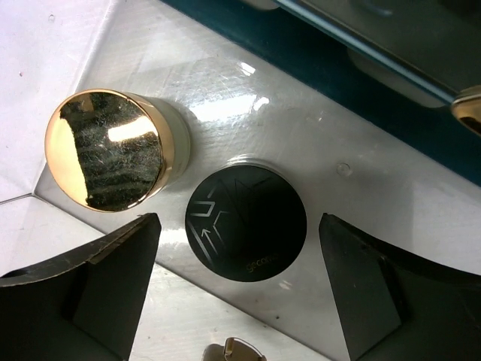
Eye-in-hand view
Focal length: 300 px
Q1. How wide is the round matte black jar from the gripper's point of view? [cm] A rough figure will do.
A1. About 6 centimeters

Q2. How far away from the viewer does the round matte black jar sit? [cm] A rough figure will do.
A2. About 15 centimeters

